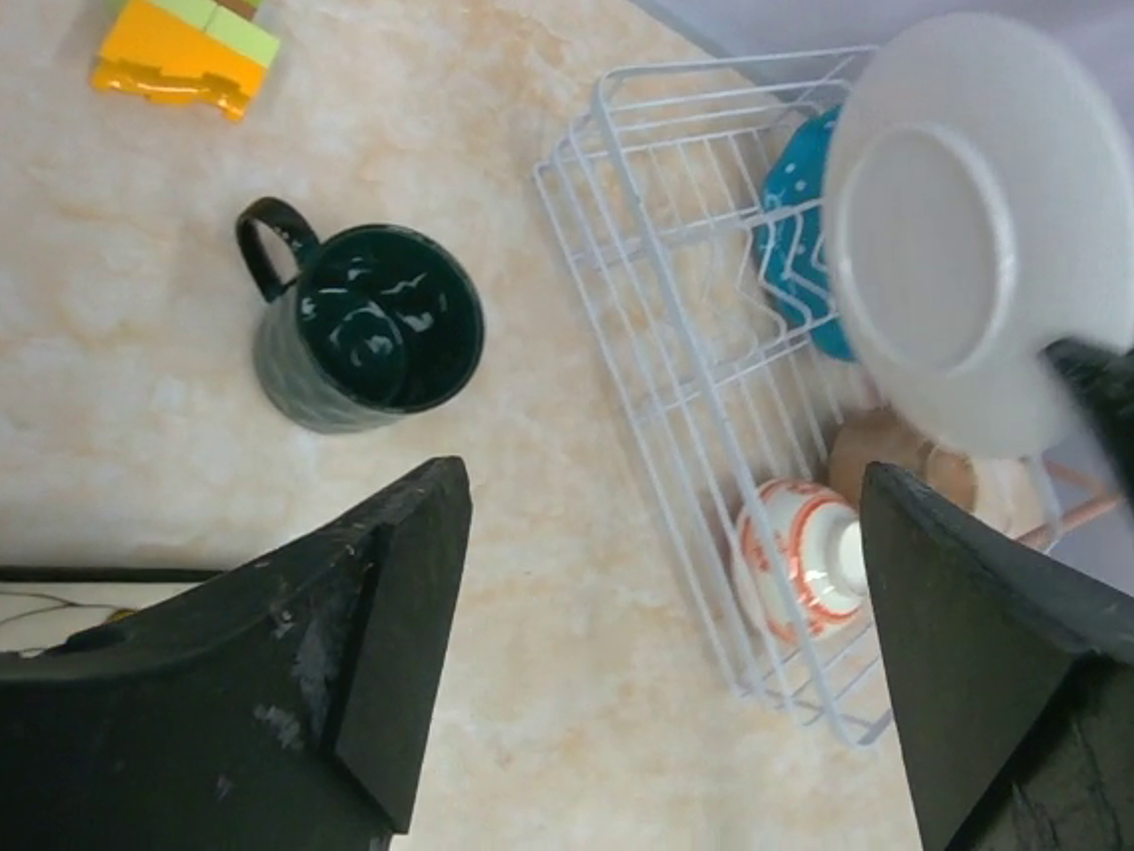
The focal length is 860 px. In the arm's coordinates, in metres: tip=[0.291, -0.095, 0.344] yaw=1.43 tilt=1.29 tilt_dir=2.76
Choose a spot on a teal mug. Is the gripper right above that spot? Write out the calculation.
Teal mug: at (373, 329)
Going straight down, the gripper lands at: (199, 598)
Gap right in the picture ≈ 0.060 m
Gap up in the picture ≈ 0.144 m
Picture right, in the arm's axes = (cos(yaw), sin(yaw)) = (cos(1.43), sin(1.43)) = (0.140, 0.990)
Picture up, in the arm's axes = (-sin(yaw), cos(yaw)) = (-0.990, 0.140)
Move = gap right * picture right + gap up * picture up = 0.060 * (0.140, 0.990) + 0.144 * (-0.990, 0.140) = (-0.134, 0.080) m
Goal = tip + move = (0.291, -0.095) + (-0.134, 0.080) = (0.157, -0.015) m
Distance to move = sqrt((-0.134)^2 + 0.080^2) = 0.156 m
Lined up (within 0.02 m)? 0.156 >= 0.02, so no
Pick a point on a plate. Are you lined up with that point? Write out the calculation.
Plate: at (987, 209)
Going straight down, the gripper lands at: (199, 598)
Gap right in the picture ≈ 0.197 m
Gap up in the picture ≈ 0.142 m
Picture right, in the arm's axes = (cos(yaw), sin(yaw)) = (cos(1.43), sin(1.43)) = (0.140, 0.990)
Picture up, in the arm's axes = (-sin(yaw), cos(yaw)) = (-0.990, 0.140)
Move = gap right * picture right + gap up * picture up = 0.197 * (0.140, 0.990) + 0.142 * (-0.990, 0.140) = (-0.113, 0.215) m
Goal = tip + move = (0.291, -0.095) + (-0.113, 0.215) = (0.178, 0.120) m
Distance to move = sqrt((-0.113)^2 + 0.215^2) = 0.243 m
Lined up (within 0.02 m)? 0.243 >= 0.02, so no
